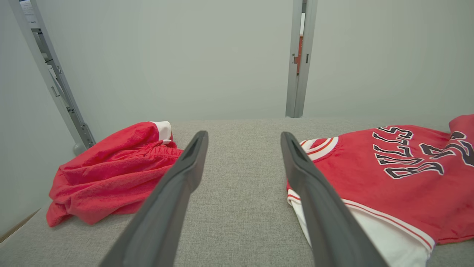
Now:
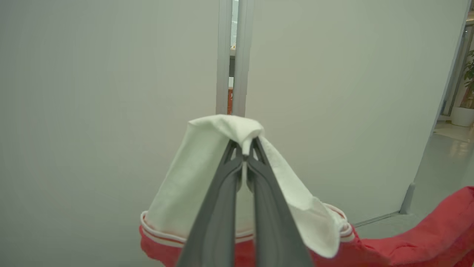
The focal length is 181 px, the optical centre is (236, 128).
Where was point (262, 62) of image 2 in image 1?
out of view
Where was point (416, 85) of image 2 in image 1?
out of view
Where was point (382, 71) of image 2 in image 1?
out of view
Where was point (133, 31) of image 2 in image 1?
out of view
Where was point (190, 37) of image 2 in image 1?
out of view
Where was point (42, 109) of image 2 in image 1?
[179, 37]
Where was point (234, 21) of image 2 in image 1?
out of view
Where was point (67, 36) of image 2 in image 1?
out of view
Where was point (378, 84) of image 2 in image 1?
out of view
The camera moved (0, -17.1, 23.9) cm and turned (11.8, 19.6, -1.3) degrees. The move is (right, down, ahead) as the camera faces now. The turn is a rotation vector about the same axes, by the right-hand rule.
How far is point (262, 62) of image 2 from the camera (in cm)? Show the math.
In image 1: out of view, so can't triangulate
Depth ≈ 48.0 cm
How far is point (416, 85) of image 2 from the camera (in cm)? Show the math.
In image 1: out of view, so can't triangulate
Depth ≈ 65.3 cm
